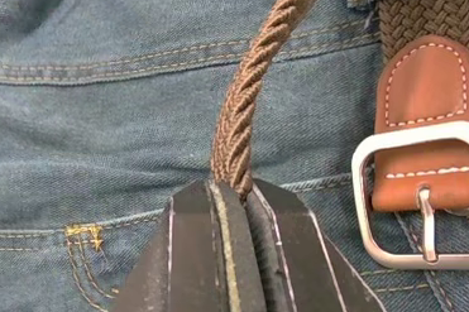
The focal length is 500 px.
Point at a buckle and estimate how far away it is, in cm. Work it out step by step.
Location: (465, 132)
Opposite edges: (415, 127), (438, 268)
Span in the image = √((438 − 415)² + (268 − 127)²) = 143 px
Actual span ≈ 4.1 cm
Distance from the camera = focal length × actual span / span in the image = 500 × 4.1 / 143 = 14.3 cm
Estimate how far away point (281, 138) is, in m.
0.184
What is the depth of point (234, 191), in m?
0.087
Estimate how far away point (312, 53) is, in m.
0.187
